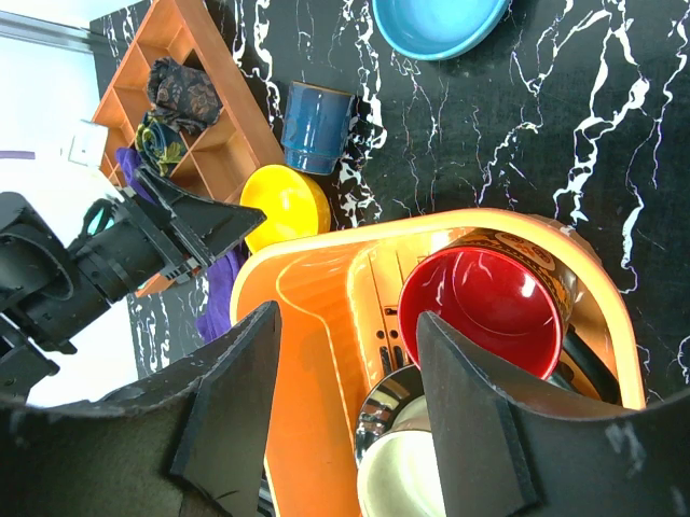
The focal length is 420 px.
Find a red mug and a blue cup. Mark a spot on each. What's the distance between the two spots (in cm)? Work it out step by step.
Red mug: pixel (499, 288), depth ≈ 36.1 cm
Blue cup: pixel (317, 113), depth ≈ 39.1 cm
Difference across the image ≈ 22.5 cm
Depth difference = 39.1 - 36.1 = 3.0 cm
Straight-line distance = √(difference across the image² + depth difference²) = √(22.5² + 3.0²) = 22.7 cm
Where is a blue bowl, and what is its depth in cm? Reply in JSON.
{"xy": [425, 29], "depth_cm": 36.4}
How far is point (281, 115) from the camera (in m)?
0.489
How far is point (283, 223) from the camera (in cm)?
47.9
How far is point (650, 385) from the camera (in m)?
0.336
